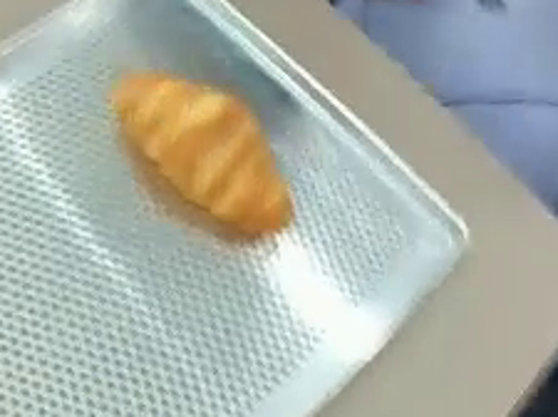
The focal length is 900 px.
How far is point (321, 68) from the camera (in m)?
0.647
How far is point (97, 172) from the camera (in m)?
0.567
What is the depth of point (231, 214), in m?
0.549
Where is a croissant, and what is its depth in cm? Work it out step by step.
Position in the image: (207, 150)
Opposite edges: (129, 74), (283, 229)
Span in pixels = √((283 - 129)² + (229 - 74)²) = 218 px
True span ≈ 13.9 cm
Depth = focal length × true span / span in pixels = 900 × 13.9 / 218 = 57.4 cm
